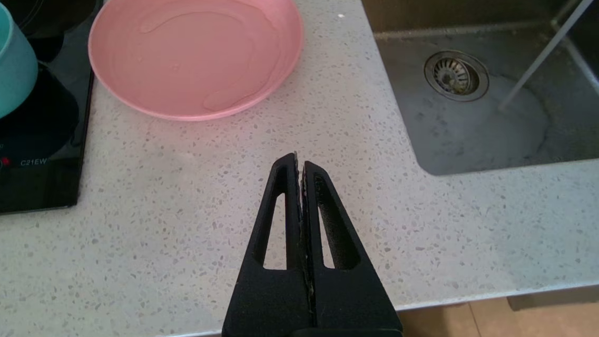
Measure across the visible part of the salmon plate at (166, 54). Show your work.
Physical size: about 19.6 cm
Edge pixels: (88, 54), (300, 54)
Size in pixels = 300 - 88 = 212 px
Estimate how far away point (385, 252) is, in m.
0.270
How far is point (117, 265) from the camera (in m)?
0.264
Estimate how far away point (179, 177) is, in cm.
29.7
